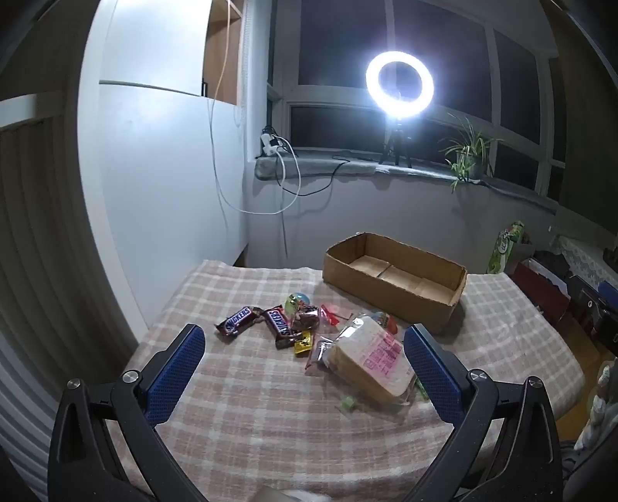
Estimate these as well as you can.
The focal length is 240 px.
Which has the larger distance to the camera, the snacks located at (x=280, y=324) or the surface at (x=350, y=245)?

The surface at (x=350, y=245).

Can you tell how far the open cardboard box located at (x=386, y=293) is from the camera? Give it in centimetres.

Approximately 36.9 cm.

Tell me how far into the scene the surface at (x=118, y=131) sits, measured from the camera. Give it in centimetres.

Approximately 21.8 cm.

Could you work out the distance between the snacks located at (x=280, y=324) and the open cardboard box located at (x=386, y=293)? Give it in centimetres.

Approximately 17.7 cm.

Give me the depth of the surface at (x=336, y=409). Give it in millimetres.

Approximately 233 mm.

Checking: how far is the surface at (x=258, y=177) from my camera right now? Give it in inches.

Approximately 31.3 in.

